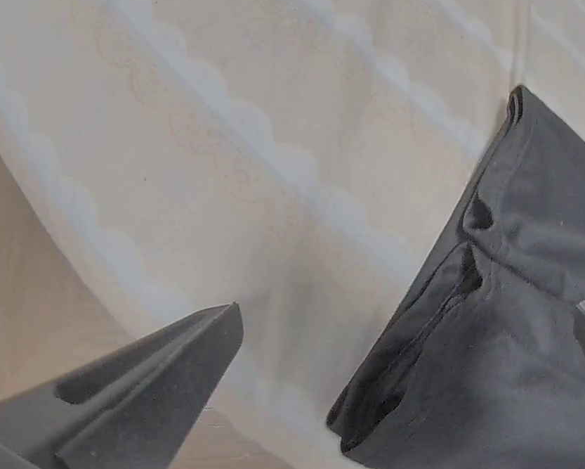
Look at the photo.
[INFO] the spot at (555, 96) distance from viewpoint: 0.184 m
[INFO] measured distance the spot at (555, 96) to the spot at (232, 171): 0.207 m
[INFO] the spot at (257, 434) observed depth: 0.149 m
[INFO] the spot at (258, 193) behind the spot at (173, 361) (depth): 0.071 m
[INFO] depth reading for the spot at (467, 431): 0.145 m
